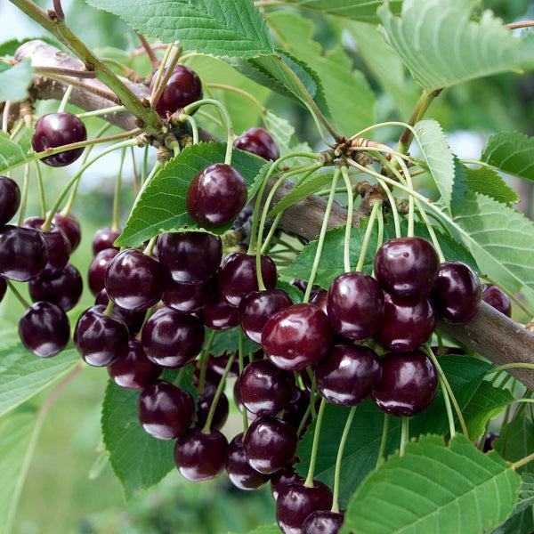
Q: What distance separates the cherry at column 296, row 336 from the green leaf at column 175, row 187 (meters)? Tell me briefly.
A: Best guess: 0.070 metres.
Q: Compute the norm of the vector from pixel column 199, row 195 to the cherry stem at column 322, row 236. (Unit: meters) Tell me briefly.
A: Close to 0.045 metres.
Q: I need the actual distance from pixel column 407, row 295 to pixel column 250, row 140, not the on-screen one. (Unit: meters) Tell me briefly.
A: About 0.134 metres, straight-line.
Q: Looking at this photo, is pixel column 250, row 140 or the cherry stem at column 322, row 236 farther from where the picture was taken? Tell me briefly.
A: Probably pixel column 250, row 140.
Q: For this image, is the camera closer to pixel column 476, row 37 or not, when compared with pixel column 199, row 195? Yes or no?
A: yes
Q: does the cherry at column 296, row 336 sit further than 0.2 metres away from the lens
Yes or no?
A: yes
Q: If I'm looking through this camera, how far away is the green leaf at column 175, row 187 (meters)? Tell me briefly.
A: About 0.336 metres from the camera.
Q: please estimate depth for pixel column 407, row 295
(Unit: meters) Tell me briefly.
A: 0.317 metres.
